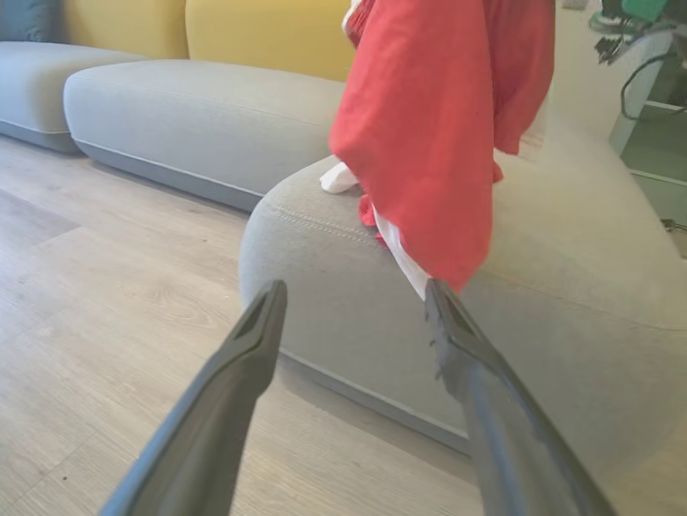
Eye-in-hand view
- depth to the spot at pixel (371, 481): 51 centimeters
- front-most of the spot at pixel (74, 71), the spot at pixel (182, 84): the spot at pixel (182, 84)
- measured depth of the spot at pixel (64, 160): 144 centimeters
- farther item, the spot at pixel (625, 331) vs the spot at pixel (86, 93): the spot at pixel (86, 93)
